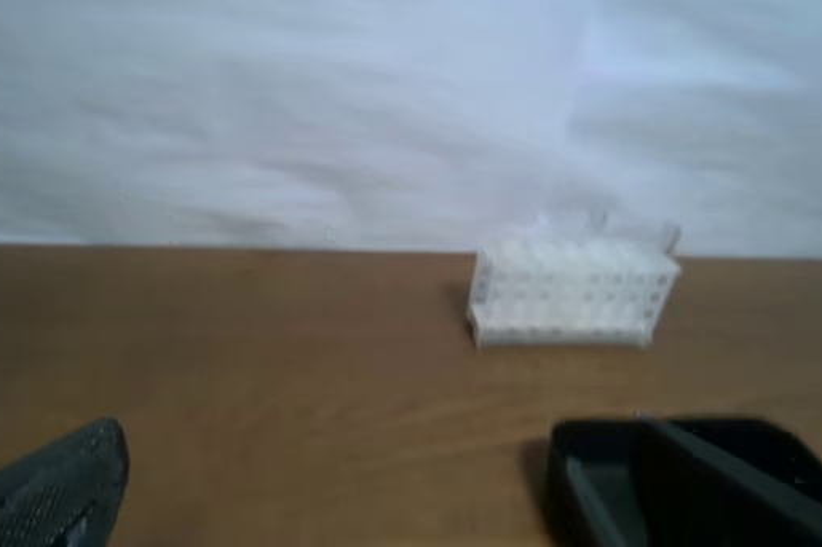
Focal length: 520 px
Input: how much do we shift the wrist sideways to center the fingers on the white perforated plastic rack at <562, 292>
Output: Best guess: 16.3 centimeters right.
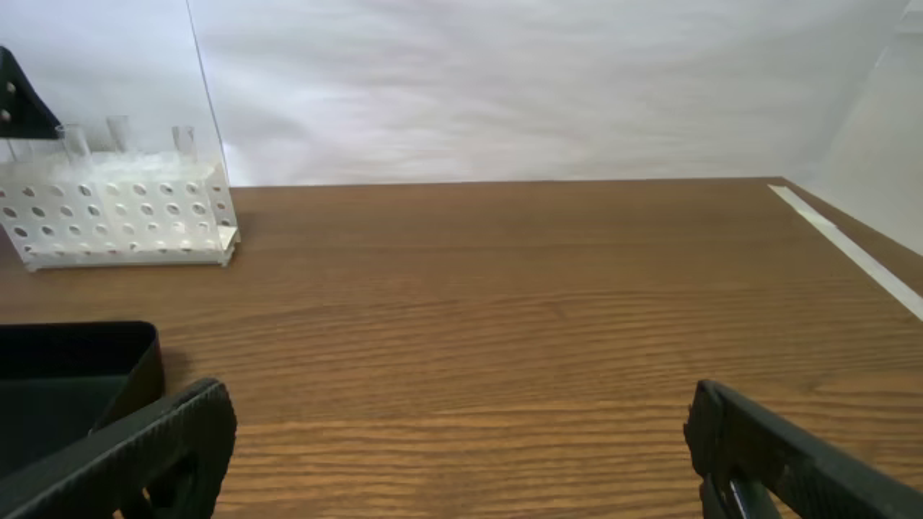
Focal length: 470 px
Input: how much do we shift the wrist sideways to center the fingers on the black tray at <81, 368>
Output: Best guess: 27.0 centimeters left.
